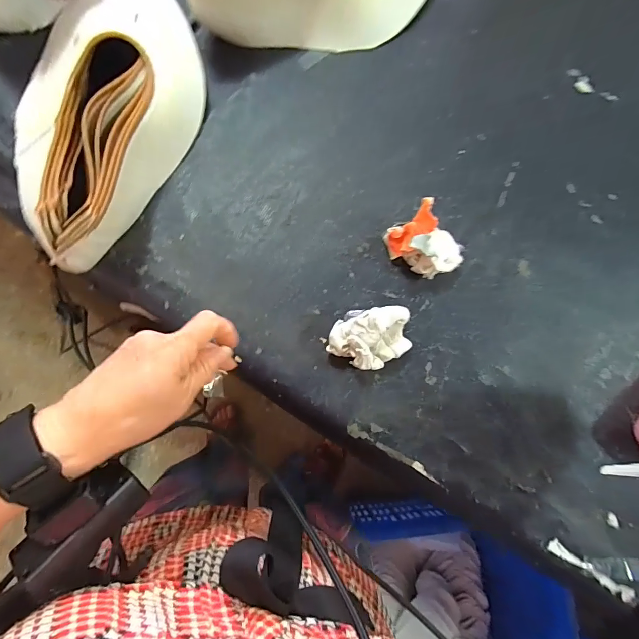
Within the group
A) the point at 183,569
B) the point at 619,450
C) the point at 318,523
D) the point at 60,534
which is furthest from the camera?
the point at 318,523

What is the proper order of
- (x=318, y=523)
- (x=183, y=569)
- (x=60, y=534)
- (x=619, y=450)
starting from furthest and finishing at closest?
(x=318, y=523), (x=619, y=450), (x=183, y=569), (x=60, y=534)

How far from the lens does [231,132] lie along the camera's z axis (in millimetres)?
349

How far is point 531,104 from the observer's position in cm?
35.9

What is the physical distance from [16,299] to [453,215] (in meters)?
1.200

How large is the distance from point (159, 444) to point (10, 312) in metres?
0.565

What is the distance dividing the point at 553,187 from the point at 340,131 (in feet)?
0.682

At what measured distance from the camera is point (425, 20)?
36.9 cm

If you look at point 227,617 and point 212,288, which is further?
point 212,288

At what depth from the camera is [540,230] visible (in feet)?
1.118

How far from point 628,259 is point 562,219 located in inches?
2.60

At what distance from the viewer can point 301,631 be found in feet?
0.705

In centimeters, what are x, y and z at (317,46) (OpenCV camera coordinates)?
(-0.2, -26.6, 36.2)

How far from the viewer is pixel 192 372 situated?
0.252 metres

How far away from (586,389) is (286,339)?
0.272m

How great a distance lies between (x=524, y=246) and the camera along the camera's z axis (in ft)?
1.117

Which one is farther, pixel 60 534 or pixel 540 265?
pixel 540 265

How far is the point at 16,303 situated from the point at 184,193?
1014mm

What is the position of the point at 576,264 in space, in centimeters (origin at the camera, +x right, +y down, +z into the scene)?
(23.3, -4.9, 33.6)

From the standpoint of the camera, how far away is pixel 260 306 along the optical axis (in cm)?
33.3

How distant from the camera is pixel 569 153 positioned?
1.164 feet

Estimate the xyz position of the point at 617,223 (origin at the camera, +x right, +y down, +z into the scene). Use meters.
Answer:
(0.272, -0.088, 0.339)

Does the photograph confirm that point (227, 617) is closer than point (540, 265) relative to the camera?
Yes
